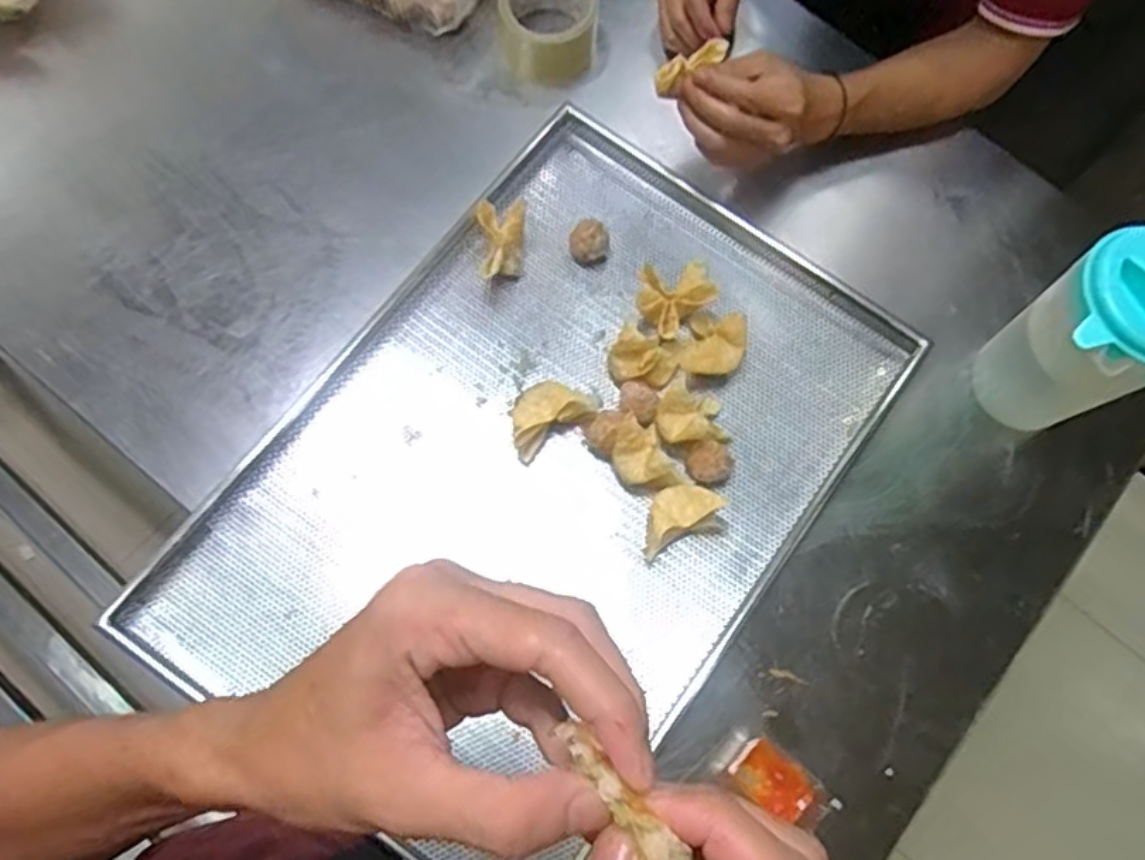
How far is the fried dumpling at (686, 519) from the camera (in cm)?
67.1
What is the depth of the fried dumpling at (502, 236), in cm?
70.3
